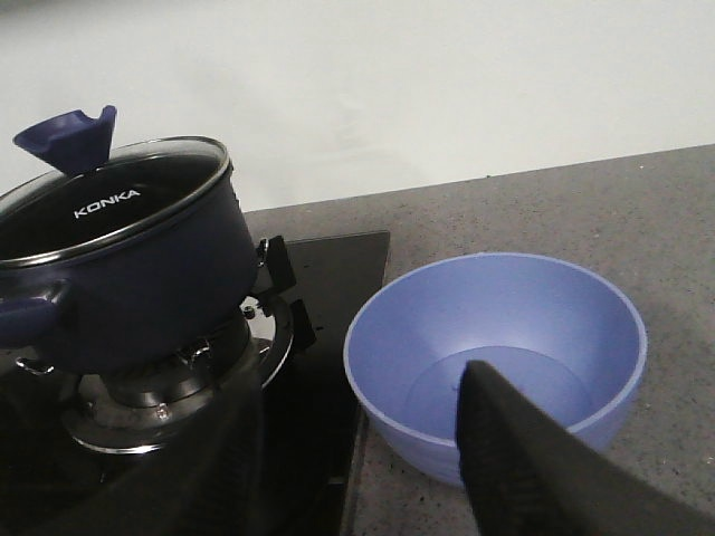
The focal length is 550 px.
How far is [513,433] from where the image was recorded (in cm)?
8.4

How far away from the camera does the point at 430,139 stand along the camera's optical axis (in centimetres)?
60.4

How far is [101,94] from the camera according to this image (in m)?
0.601

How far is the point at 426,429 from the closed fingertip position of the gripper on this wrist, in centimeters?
21.0

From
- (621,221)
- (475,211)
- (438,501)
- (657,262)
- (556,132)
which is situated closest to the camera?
(438,501)

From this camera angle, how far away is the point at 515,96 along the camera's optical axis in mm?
575

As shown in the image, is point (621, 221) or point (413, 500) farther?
point (621, 221)

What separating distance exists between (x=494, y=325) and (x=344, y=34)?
34.1 cm

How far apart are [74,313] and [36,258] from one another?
0.036m

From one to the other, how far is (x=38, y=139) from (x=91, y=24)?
0.946ft

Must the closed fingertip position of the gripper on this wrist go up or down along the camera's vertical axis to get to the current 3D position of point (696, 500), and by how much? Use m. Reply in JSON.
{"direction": "down", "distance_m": 0.084}

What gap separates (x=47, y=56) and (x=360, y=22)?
1.096 ft

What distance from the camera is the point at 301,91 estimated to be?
58.3 centimetres

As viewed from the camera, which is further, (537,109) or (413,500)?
(537,109)

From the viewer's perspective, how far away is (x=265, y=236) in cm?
59.7

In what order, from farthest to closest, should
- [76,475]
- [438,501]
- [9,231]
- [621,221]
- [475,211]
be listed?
[475,211], [621,221], [76,475], [9,231], [438,501]

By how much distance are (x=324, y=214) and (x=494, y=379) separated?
1.699 feet

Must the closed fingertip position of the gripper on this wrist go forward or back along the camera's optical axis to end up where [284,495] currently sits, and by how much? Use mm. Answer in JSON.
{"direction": "forward", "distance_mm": 190}

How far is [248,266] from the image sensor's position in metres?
0.378

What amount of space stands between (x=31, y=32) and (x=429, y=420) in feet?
1.851

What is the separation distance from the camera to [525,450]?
8.0cm

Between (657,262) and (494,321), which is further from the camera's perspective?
(657,262)

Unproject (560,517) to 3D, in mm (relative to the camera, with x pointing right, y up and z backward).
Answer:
(23, -31, -65)

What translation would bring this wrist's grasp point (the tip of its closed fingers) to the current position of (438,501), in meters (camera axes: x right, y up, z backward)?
(0.040, -0.097, -0.172)

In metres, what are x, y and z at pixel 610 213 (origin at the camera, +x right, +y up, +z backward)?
(0.223, 0.038, -0.493)

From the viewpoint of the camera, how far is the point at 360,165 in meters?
0.626

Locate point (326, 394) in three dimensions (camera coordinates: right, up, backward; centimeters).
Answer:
(-2.4, -9.3, -36.8)
